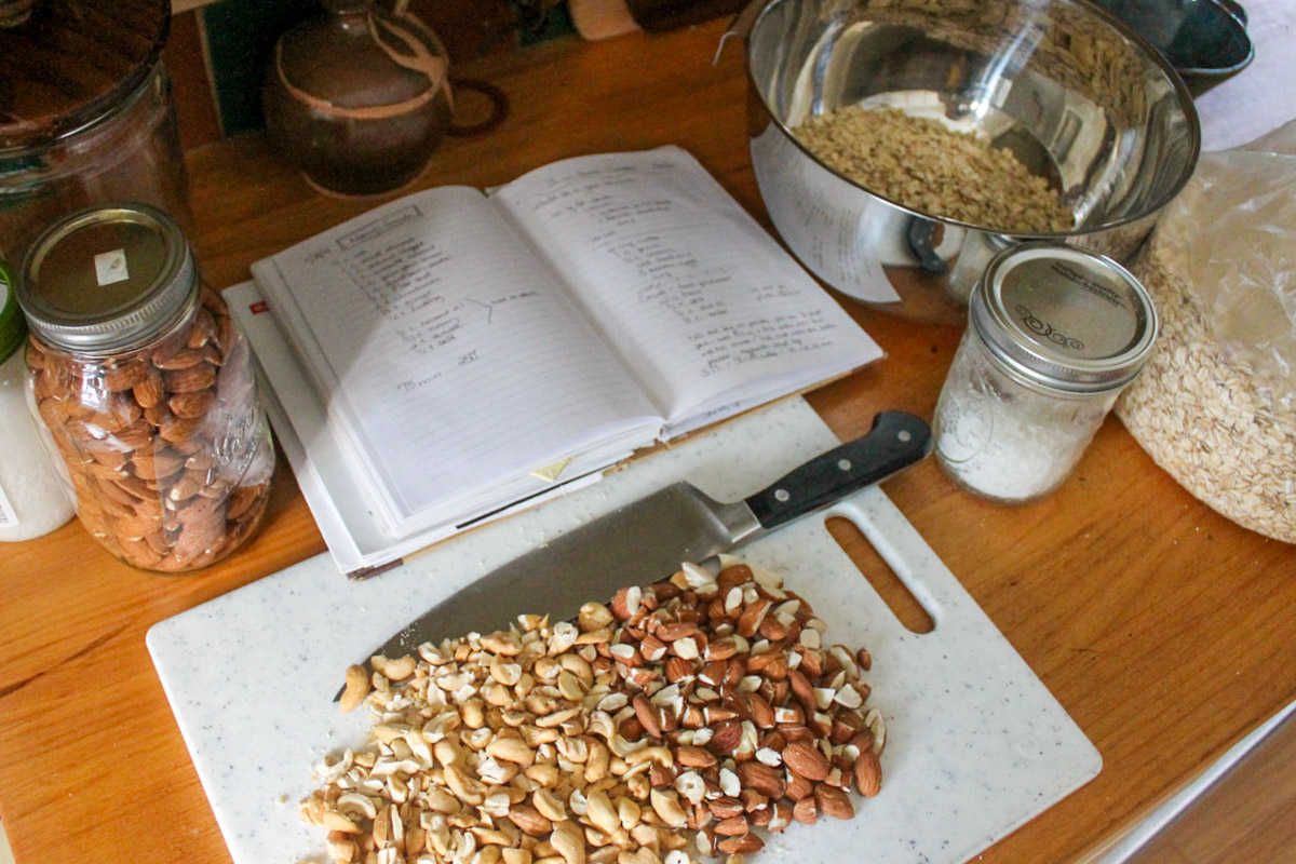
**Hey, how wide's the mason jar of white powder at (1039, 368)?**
~3.1 inches

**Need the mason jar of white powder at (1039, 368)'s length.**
~5.0 inches

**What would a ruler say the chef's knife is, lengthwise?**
~11.6 inches

